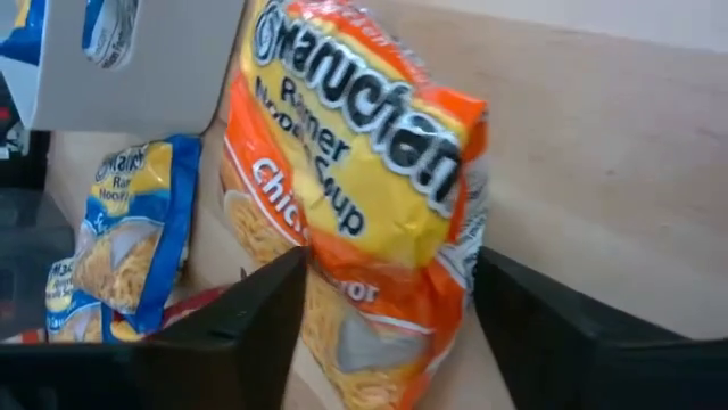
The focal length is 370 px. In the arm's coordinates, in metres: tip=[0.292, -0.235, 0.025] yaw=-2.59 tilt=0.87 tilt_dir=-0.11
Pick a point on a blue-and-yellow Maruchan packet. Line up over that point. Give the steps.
Blue-and-yellow Maruchan packet: pixel (134, 226)
Where the gripper would land: (398, 265)
Offset right in the picture ≈ -0.193 m
Offset up in the picture ≈ 0.018 m
Picture right, in the arm's axes = (cos(yaw), sin(yaw)) = (cos(-2.59), sin(-2.59)) = (-0.852, -0.524)
Picture up, in the arm's axes = (-sin(yaw), cos(yaw)) = (0.524, -0.852)
Move = offset right · picture right + offset up · picture up = -0.193 · (-0.852, -0.524) + 0.018 · (0.524, -0.852) = (0.174, 0.086) m
Target = tip + move = (0.292, -0.235) + (0.174, 0.086) = (0.466, -0.149) m
Distance to move = √(0.174² + 0.086²) = 0.194 m
Lined up before the move (within 0.02 m)? 0.194 ≥ 0.02, so no
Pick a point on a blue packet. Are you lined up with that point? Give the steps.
Blue packet: pixel (21, 47)
Where the gripper would land: (398, 265)
Offset right in the picture ≈ -0.159 m
Offset up in the picture ≈ 0.097 m
Picture right, in the arm's axes = (cos(yaw), sin(yaw)) = (cos(-2.59), sin(-2.59)) = (-0.852, -0.524)
Picture up, in the arm's axes = (-sin(yaw), cos(yaw)) = (0.524, -0.852)
Move = offset right · picture right + offset up · picture up = -0.159 · (-0.852, -0.524) + 0.097 · (0.524, -0.852) = (0.186, 0.001) m
Target = tip + move = (0.292, -0.235) + (0.186, 0.001) = (0.478, -0.234) m
Distance to move = √(0.186² + 0.001²) = 0.186 m
Lined up (within 0.02 m)? 0.186 ≥ 0.02, so no
